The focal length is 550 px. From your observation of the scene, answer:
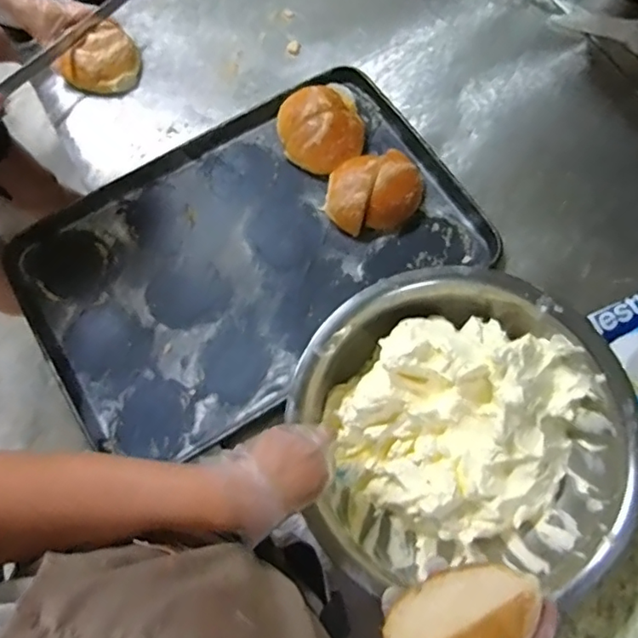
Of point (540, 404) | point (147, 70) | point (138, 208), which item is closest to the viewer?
point (540, 404)

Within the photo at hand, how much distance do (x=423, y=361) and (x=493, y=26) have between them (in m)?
0.606

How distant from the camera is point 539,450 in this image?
2.018 feet

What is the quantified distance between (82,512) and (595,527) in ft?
1.639

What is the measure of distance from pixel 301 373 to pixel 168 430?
0.213 m

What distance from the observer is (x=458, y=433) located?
637 mm

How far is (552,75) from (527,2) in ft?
0.491

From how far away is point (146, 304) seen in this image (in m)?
0.768

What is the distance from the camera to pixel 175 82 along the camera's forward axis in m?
0.891

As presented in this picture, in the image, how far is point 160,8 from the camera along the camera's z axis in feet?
3.089

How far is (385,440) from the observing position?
25.45 inches

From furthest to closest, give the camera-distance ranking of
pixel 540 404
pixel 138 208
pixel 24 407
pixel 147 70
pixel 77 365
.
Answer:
1. pixel 24 407
2. pixel 147 70
3. pixel 138 208
4. pixel 77 365
5. pixel 540 404

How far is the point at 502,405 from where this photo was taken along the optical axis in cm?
60.9

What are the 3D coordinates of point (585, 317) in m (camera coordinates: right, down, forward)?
(0.356, -0.002, 0.731)

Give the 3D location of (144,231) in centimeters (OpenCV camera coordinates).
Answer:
(-25.7, -12.8, 80.4)

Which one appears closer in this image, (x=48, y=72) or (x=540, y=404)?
(x=540, y=404)

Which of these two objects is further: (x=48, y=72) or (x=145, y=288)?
(x=48, y=72)

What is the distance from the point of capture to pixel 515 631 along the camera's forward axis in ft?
1.277

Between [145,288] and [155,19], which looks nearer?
[145,288]

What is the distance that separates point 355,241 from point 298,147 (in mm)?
160

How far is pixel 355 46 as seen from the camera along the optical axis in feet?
2.945

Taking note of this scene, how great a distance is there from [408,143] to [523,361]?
376mm

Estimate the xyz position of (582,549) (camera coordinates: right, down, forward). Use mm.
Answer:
(273, 240, 568)
